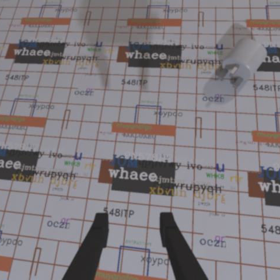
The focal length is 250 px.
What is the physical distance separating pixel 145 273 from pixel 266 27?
360mm

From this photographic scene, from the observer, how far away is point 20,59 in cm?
37.1

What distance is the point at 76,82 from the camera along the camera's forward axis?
1.147 ft

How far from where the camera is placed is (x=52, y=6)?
402mm

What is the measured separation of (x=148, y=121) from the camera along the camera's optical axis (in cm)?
32.2

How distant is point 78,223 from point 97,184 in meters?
0.05

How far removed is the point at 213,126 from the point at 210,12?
184 millimetres

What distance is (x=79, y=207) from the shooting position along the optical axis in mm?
291

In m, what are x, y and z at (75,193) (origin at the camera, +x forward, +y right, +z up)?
(0.296, -0.077, -0.065)

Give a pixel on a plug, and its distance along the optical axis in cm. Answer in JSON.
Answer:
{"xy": [243, 60], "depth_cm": 30.4}

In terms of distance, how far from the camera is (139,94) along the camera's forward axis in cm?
33.6

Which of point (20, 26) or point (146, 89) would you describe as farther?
point (20, 26)

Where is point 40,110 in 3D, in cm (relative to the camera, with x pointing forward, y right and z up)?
(33.9, -13.7, 4.1)

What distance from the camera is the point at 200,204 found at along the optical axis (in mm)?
283

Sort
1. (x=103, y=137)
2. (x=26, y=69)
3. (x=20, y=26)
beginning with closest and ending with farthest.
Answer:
1. (x=103, y=137)
2. (x=26, y=69)
3. (x=20, y=26)

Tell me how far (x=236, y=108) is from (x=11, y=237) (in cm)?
31.3

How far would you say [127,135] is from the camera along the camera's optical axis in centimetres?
31.7
